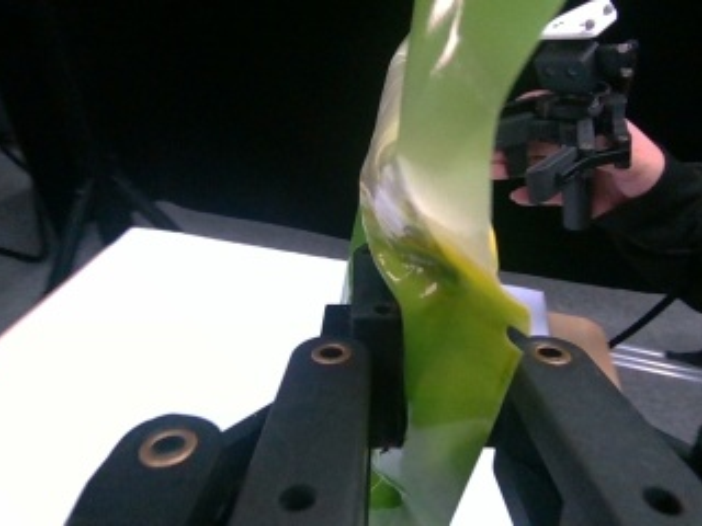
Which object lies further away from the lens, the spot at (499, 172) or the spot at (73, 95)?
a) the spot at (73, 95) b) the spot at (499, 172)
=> a) the spot at (73, 95)
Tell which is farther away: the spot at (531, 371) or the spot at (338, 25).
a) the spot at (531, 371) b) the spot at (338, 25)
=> b) the spot at (338, 25)
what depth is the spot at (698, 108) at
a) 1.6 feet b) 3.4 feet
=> b) 3.4 feet
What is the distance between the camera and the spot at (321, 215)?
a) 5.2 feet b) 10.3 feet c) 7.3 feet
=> a) 5.2 feet
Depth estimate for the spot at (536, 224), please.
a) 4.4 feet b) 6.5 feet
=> a) 4.4 feet
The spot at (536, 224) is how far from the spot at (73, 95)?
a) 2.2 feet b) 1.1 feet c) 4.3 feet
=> c) 4.3 feet
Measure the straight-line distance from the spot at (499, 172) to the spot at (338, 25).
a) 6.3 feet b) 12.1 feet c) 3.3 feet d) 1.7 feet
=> c) 3.3 feet
